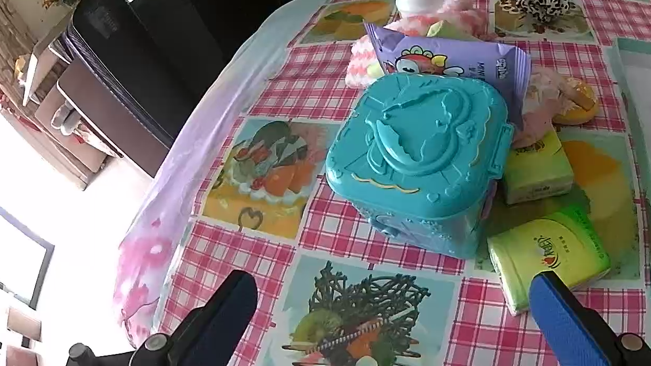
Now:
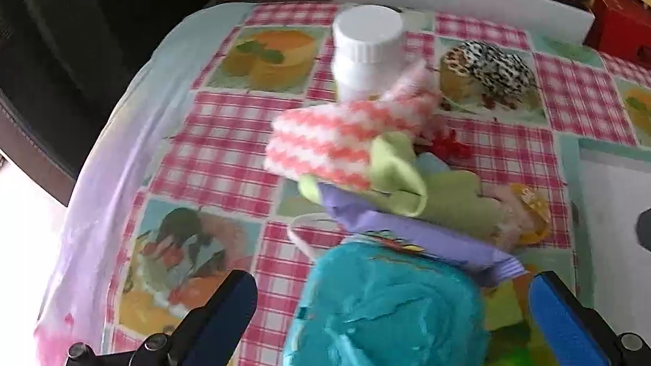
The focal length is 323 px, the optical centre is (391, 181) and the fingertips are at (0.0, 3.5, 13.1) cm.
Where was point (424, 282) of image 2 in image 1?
[448, 83]
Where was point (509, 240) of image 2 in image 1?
[549, 105]
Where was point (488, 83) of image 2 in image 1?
[534, 11]
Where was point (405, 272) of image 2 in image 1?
[434, 80]
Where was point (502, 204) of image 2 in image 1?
[541, 75]
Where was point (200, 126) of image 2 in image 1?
[295, 69]
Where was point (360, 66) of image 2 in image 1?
out of view
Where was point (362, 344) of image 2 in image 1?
[392, 125]
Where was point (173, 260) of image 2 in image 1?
[261, 157]
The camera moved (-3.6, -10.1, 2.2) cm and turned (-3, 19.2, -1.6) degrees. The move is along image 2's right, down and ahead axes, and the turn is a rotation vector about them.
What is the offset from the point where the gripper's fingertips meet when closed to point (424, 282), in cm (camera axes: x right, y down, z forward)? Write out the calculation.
In image 1: (448, 83)
Lens distortion: small
Corrected for the turn = (448, 83) rotated by (3, -19.2, 1.6) degrees = (342, 65)
Parallax in y = 65 − 282 = -217 px
Pixels from centre = 65 − 181 = -116 px
Depth = (focal length × move down − pixels from centre × move ahead) / parallax = (323 × (-10.1) − (-116) × 2.2) / (-217) = (-3262.3 − (-255.2)) / (-217) = -3007.1 / (-217) = 13.9 cm
Right of the camera ≈ 1.5 cm
Down from the camera ≈ 4.5 cm
From the fingertips = (right, down, depth) − fingertips = (1.5, 4.5, 13.9) − (0.0, 3.5, 13.1) = (1.5, 1.0, 0.8) cm
Between the fingers? maybe
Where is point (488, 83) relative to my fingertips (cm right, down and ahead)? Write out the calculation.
In image 1: (534, 11)
Lens distortion: too large to triangulate
Estimated depth ≈ 28.8 cm
Right of the camera ≈ 9.3 cm
Down from the camera ≈ -9.3 cm
From the fingertips = (right, down, depth) − fingertips = (9.3, -9.3, 28.8) − (0.0, 3.5, 13.1) = (9.3, -12.8, 15.7) cm
Between the fingers? no
